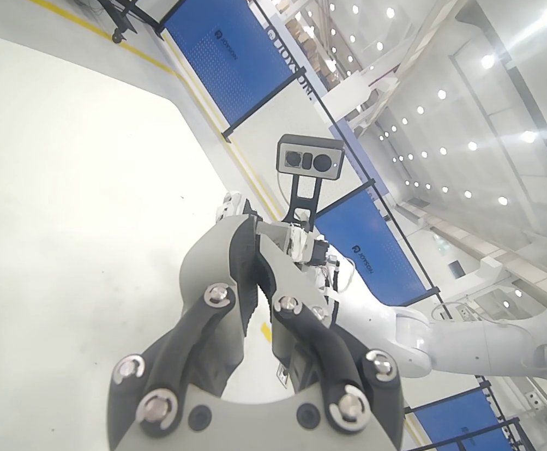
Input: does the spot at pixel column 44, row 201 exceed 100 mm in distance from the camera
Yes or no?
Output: Yes.
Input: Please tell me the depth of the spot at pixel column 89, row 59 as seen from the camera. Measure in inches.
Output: 66.2 in.
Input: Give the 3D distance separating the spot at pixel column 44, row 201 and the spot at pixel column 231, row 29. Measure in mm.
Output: 3427 mm.
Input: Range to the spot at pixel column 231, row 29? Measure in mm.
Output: 2925 mm.
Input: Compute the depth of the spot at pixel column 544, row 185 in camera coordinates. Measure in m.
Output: 3.776 m.
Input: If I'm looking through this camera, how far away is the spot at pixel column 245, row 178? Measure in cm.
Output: 324.4 cm.
